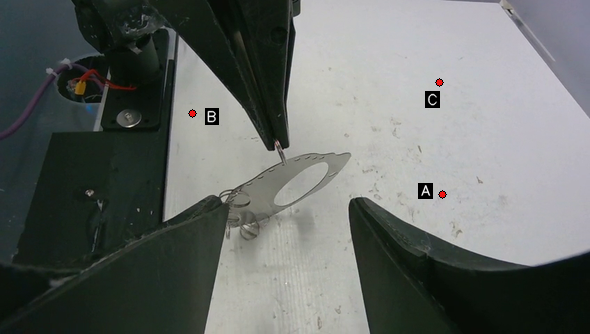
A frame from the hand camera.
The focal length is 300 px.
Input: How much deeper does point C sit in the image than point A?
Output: Depth difference is 12 cm.
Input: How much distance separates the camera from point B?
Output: Around 42 cm.
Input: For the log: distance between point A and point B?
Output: That's roughly 36 cm.
